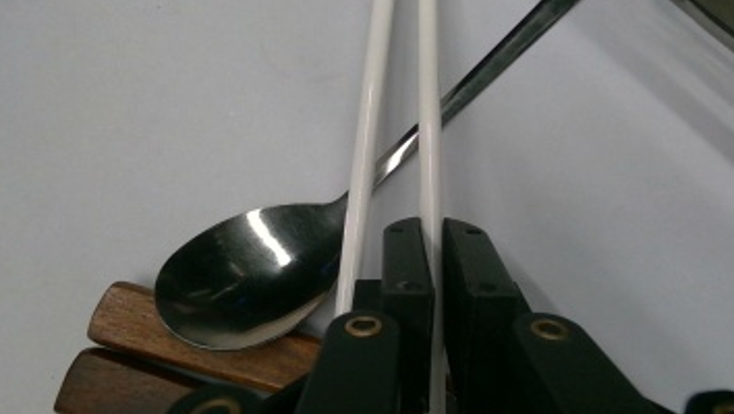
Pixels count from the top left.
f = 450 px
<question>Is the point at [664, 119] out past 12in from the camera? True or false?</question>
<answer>False.</answer>
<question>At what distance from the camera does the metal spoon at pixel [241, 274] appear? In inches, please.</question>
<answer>4.0in.</answer>
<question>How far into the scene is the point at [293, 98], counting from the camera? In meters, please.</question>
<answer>0.143m.</answer>
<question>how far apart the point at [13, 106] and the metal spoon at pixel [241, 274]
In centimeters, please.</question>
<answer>11.1cm.</answer>
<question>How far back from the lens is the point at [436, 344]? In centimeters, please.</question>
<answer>8.7cm.</answer>
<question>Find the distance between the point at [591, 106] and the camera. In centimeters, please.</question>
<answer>13.3cm.</answer>
